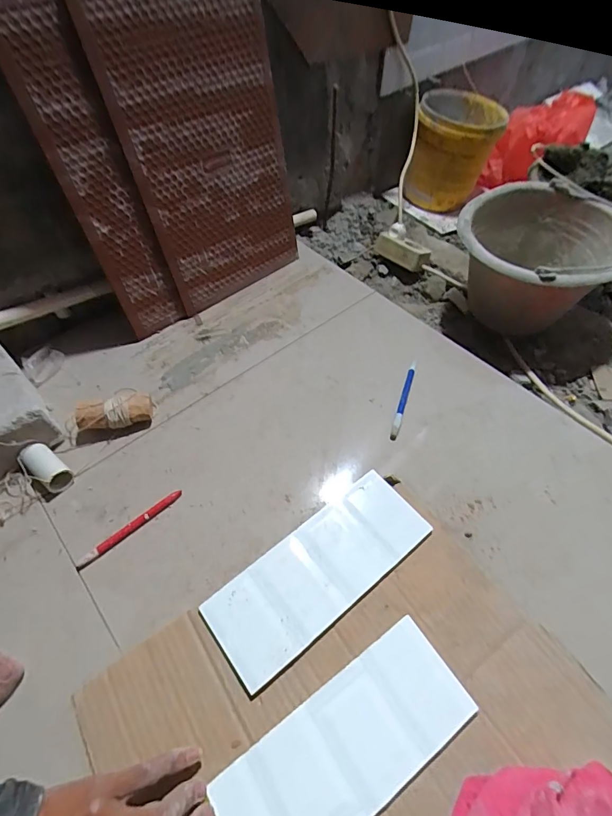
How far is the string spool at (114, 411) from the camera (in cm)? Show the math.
Edges: (74, 422), (154, 405)
Physical size parallel to the image plane ≈ 11.0 cm
Size in the image = √((154 − 74)² + (422 − 405)²) = 82 px
Focal length ≈ 420 px
Distance from the camera = focal length × physical size / size in the image = 420 × 11.0 / 82 = 56.3 cm
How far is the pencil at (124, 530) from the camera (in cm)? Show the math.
Edges: (75, 568), (181, 491)
Physical size parallel to the image plane ≈ 15.2 cm
Size in the image = √((181 − 75)² + (568 − 491)²) = 131 px
Distance from the camera = focal length × physical size / size in the image = 420 × 15.2 / 131 = 48.7 cm
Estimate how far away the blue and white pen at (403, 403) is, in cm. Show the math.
Edges: (412, 364), (392, 441)
Physical size parallel to the image plane ≈ 11.3 cm
Size in the image = √((412 − 392)² + (441 − 364)²) = 80 px
Distance from the camera = focal length × physical size / size in the image = 420 × 11.3 / 80 = 59.3 cm
